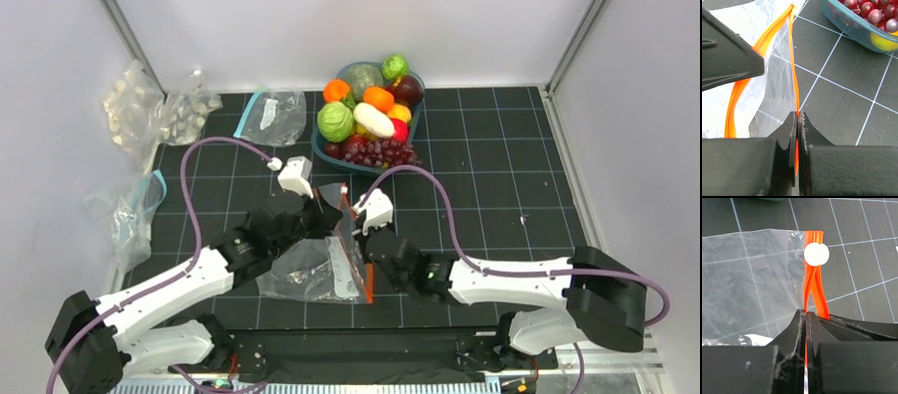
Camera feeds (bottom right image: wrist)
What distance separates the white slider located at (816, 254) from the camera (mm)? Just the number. 121
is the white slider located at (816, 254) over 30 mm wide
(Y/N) N.
